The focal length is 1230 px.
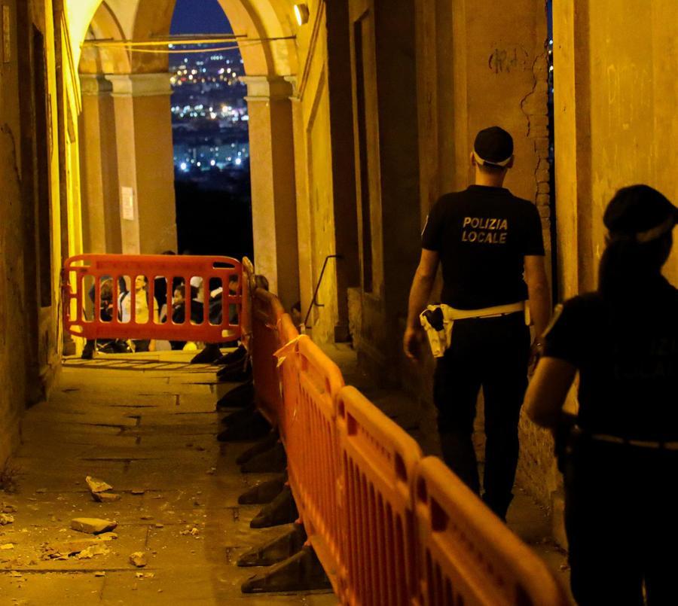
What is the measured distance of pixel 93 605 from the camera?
18.3 feet

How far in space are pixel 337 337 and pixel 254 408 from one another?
2365 millimetres

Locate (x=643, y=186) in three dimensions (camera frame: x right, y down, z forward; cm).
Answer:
(80, -31, 325)

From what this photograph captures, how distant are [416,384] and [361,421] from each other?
14.1 feet

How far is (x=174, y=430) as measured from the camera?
9.60 m

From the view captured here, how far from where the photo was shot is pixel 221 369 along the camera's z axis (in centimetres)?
1200

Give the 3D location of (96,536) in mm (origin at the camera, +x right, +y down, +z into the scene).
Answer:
(-1327, 1275, 6742)

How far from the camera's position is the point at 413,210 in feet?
31.7

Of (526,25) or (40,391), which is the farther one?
(40,391)

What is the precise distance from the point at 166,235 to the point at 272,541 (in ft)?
57.5

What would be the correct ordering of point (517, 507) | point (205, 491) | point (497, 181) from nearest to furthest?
point (497, 181)
point (517, 507)
point (205, 491)

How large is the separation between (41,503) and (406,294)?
3.48m

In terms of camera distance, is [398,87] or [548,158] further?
[398,87]

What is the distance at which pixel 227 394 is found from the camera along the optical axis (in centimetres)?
1051

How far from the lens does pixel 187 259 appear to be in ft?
41.6

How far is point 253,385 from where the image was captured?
1033 centimetres

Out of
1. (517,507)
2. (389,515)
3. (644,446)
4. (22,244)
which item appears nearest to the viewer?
(644,446)

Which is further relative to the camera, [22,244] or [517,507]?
[22,244]

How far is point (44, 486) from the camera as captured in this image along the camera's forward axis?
307 inches

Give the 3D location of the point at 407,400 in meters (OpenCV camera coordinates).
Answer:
(0.51, 0.72, 9.15)

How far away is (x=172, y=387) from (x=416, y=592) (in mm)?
7980

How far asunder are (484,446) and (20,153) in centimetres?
458

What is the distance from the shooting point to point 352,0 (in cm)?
1080
